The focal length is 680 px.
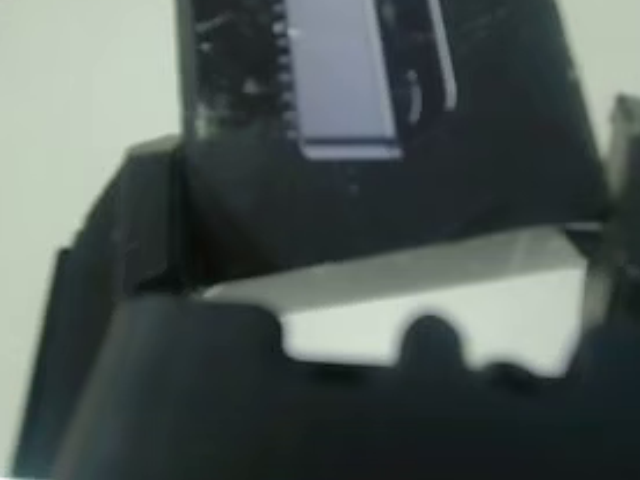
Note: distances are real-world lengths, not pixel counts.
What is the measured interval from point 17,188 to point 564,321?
29.9 cm

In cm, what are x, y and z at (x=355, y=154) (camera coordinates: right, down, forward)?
(0.5, -1.2, 9.6)

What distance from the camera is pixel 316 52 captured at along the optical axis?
0.101 meters

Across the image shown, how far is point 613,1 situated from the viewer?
346 millimetres

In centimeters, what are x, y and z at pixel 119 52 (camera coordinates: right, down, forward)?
(-13.2, -12.4, 45.6)

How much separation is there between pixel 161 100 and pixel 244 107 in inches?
12.68

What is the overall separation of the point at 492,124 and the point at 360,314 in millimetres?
166

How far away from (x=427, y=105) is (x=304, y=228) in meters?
0.025

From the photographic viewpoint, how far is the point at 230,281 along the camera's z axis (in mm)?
95

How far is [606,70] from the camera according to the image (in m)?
0.316

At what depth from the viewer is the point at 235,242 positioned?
96 mm

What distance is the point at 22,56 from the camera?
48.8 centimetres

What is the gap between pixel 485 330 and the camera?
25.2cm

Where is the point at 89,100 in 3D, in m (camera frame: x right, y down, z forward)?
(-0.141, -0.086, 0.427)

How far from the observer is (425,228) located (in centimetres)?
9.2

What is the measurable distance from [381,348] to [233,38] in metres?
0.161

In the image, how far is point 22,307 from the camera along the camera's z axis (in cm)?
33.2
